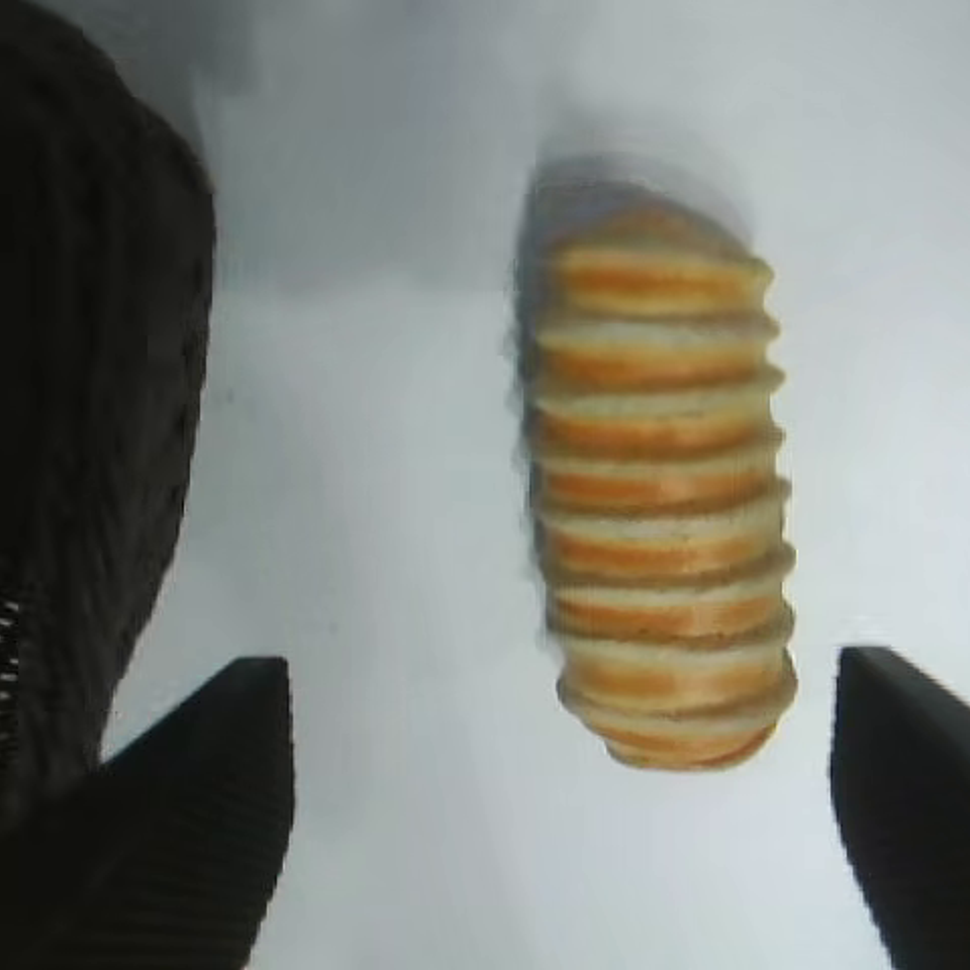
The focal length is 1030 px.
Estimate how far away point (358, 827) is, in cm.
30.2
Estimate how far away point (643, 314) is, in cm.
22.1
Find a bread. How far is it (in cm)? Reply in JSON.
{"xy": [657, 508], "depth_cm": 22.7}
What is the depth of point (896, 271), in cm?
25.5
